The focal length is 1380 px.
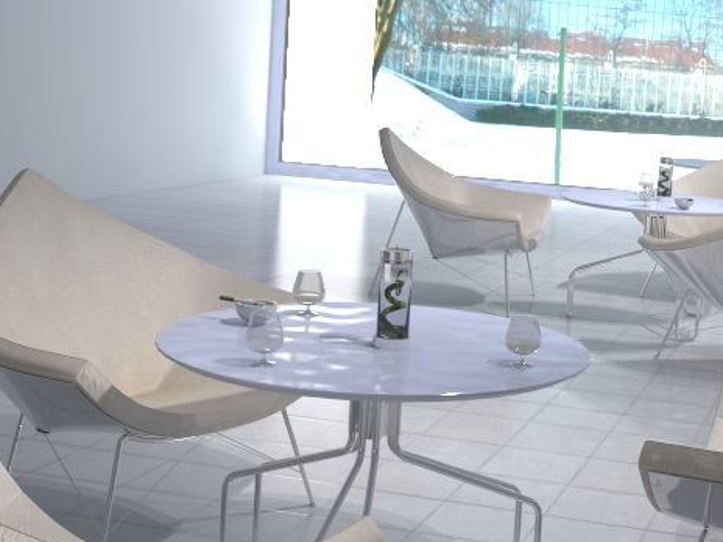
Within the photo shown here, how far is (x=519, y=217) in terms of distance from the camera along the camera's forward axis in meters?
5.66

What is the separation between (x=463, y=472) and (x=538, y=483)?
33.0 inches

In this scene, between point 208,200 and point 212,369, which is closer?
point 212,369

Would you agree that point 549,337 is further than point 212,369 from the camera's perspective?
Yes

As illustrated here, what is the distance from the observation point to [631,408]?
14.5ft

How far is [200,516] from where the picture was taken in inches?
130

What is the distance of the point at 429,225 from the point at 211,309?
96.1 inches

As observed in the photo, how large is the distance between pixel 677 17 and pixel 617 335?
713 cm

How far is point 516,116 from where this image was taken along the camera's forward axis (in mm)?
12675

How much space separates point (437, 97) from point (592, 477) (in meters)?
9.51

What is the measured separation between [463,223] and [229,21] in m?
5.70

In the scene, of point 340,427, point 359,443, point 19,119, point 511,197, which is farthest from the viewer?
point 19,119

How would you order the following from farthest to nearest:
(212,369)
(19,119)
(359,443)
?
1. (19,119)
2. (359,443)
3. (212,369)

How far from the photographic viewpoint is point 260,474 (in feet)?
9.82

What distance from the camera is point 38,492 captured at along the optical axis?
343 centimetres

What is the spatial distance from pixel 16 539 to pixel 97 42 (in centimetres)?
806

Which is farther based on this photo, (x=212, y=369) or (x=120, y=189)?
(x=120, y=189)

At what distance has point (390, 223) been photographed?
890cm

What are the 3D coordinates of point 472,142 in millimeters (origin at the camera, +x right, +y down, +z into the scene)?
(1039, -1201, 12863)

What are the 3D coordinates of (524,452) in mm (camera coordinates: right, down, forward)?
(457, 507, 3885)

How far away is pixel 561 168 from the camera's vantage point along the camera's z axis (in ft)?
41.3

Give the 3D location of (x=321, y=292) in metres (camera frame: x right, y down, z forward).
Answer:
(-0.08, 0.04, 2.90)

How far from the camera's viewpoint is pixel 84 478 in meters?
3.54
